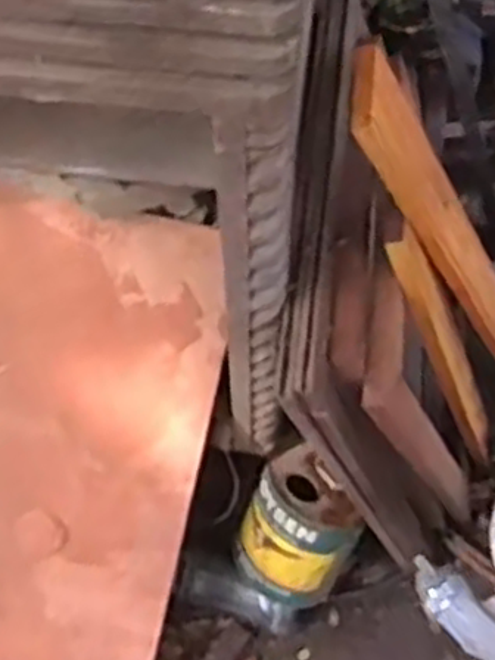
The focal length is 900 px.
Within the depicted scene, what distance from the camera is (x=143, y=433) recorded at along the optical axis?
122.0 cm

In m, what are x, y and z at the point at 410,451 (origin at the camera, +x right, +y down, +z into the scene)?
(0.198, 0.143, 1.190)

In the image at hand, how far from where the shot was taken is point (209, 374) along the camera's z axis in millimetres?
1145

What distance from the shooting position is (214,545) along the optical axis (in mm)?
1497

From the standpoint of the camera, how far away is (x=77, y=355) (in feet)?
3.861

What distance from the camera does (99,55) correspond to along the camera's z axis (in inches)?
24.90

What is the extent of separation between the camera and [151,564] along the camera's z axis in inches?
52.16

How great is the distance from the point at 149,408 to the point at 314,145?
0.416 meters

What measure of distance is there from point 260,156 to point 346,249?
32.3cm

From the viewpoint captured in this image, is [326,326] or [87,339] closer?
[326,326]

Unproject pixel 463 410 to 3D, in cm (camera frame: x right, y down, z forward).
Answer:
(31.4, 11.0, 141.7)

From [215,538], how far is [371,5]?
2.917ft

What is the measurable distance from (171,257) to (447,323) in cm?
37.3

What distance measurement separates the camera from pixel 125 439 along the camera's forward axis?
4.018 ft

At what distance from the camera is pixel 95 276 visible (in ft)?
3.680

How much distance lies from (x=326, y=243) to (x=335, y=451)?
23.8 cm

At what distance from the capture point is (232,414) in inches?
48.42

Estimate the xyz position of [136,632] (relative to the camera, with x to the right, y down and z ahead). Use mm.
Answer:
(-166, 429, 1392)

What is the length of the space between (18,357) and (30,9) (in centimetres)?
65.9
